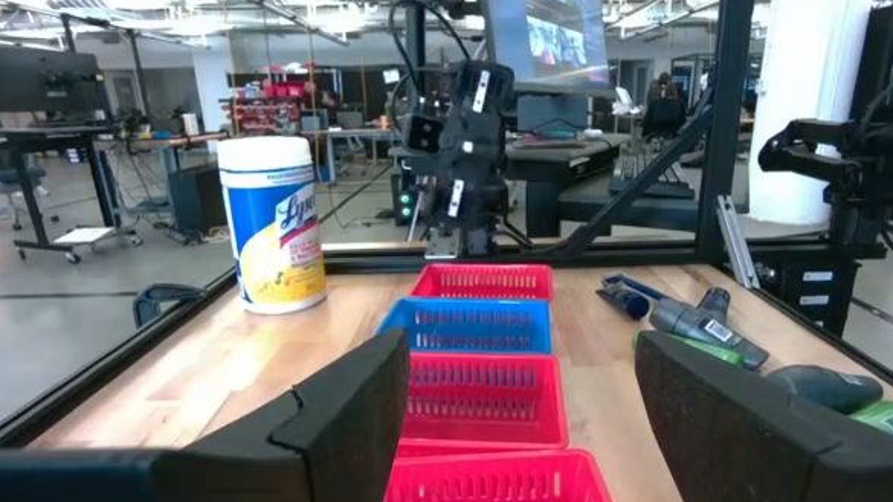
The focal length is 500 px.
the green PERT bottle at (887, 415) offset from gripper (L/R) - Right by 28 cm
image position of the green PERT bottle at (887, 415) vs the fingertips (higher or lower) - Lower
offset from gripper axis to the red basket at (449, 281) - Left by 4 cm, then down by 14 cm
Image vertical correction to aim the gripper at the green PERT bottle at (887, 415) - Down
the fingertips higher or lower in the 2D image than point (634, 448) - Higher
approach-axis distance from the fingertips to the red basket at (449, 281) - 39 cm
